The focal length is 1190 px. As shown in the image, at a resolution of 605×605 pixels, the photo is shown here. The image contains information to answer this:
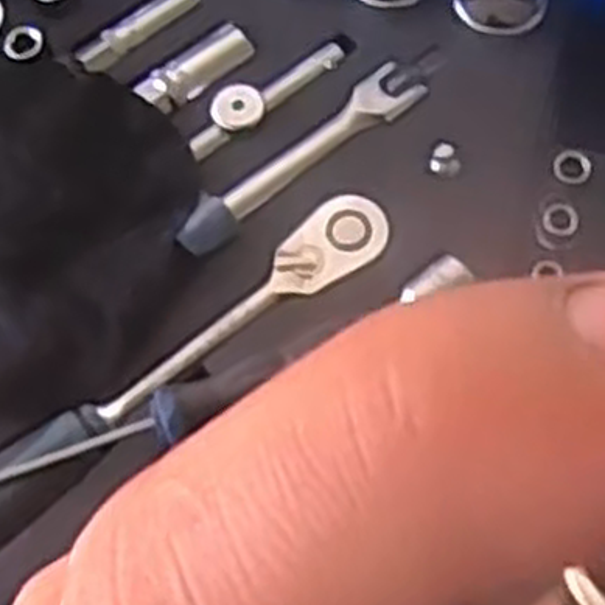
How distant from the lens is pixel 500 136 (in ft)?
1.705

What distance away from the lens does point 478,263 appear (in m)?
0.496

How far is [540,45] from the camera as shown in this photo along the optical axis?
0.527 metres

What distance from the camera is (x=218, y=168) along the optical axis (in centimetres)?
51.3

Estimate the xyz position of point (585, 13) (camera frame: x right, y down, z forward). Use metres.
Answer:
(0.127, -0.129, 0.524)

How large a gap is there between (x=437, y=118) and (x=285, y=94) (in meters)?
0.069

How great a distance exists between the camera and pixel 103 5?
54.7 cm

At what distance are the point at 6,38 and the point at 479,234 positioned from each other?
9.06 inches

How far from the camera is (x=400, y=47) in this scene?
53.2 cm

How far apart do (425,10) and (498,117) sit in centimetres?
6.1

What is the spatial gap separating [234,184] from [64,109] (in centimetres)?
8.6

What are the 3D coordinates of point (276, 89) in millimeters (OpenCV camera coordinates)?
(-12, -95, 527)

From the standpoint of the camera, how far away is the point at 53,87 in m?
0.530

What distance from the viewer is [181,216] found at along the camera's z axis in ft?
1.630

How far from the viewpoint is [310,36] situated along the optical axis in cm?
53.6

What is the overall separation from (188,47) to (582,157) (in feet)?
0.600

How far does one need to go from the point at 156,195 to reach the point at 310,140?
72 mm

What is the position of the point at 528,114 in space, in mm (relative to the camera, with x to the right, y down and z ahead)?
(100, -84, 524)
